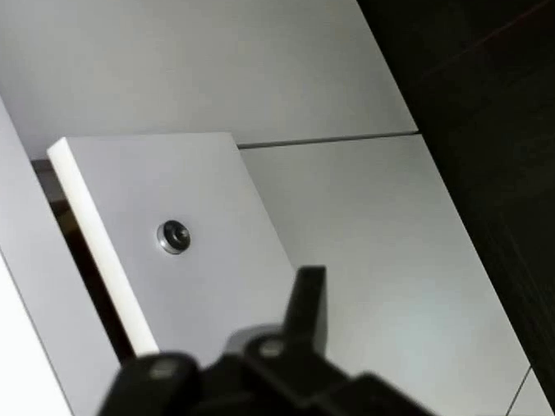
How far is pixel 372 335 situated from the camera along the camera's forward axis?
0.657 m

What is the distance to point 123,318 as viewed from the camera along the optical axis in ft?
1.224

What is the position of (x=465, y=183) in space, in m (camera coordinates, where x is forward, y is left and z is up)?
(1.102, -0.355, 0.047)

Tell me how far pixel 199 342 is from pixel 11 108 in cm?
19.3

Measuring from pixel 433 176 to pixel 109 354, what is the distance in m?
0.821

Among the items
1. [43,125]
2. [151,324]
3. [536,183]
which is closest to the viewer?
[151,324]

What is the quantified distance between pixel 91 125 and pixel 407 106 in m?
0.784

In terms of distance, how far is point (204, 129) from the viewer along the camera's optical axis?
572 mm

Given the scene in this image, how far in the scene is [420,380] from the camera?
0.698m

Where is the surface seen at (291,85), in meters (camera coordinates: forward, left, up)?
(0.764, -0.019, 0.153)

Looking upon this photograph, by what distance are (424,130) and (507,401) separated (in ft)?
1.698

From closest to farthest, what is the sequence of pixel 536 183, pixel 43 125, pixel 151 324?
pixel 151 324 → pixel 43 125 → pixel 536 183

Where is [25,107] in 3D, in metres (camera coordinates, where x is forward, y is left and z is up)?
(0.430, 0.163, 0.066)

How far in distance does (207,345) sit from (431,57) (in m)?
0.864

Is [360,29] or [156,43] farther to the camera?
[360,29]

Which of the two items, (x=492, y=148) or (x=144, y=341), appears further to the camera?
(x=492, y=148)

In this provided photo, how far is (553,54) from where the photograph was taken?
98.3 cm

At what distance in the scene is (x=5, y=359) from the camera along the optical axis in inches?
14.06

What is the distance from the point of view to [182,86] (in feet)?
1.905

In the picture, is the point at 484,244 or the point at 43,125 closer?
the point at 43,125

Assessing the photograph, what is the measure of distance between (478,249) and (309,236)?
1.926 ft

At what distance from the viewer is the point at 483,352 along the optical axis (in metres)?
0.882

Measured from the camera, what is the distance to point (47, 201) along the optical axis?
15.68 inches
